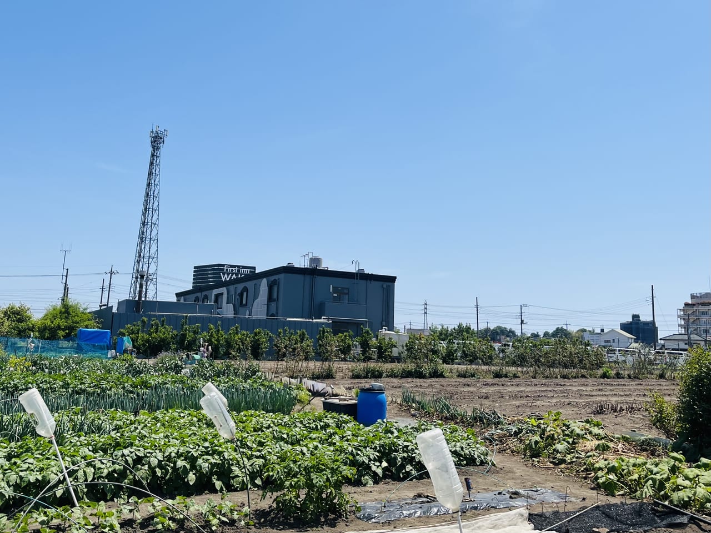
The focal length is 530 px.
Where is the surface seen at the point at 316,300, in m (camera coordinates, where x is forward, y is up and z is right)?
(44.81, -2.90, -3.28)

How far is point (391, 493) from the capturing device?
5.77 meters

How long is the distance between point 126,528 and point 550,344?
112ft

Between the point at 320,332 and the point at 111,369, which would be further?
the point at 320,332

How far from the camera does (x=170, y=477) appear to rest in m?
5.54

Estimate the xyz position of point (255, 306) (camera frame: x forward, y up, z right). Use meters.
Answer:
(48.06, -3.66, -9.12)

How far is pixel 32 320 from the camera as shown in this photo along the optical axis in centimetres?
4512

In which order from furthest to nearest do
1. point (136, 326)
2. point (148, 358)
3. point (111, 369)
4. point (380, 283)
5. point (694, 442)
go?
point (380, 283) > point (136, 326) > point (148, 358) > point (111, 369) > point (694, 442)

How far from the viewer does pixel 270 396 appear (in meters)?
9.94

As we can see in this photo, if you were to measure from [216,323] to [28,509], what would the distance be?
34.0m

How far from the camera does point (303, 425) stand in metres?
7.46

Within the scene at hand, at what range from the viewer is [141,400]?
31.2 feet

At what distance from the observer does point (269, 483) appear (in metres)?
5.92

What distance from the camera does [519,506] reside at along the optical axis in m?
5.41

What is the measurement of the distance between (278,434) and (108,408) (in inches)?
124

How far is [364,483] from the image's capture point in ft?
20.0

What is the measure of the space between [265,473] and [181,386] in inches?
234

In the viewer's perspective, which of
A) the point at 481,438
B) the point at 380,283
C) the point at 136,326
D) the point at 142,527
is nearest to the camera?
the point at 142,527

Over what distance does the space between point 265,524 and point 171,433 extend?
6.09ft

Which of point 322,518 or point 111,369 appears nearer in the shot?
point 322,518

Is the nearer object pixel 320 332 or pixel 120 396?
pixel 120 396

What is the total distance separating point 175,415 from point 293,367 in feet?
53.5

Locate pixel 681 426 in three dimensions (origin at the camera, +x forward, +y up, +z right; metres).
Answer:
(7.54, -2.28, 4.65)
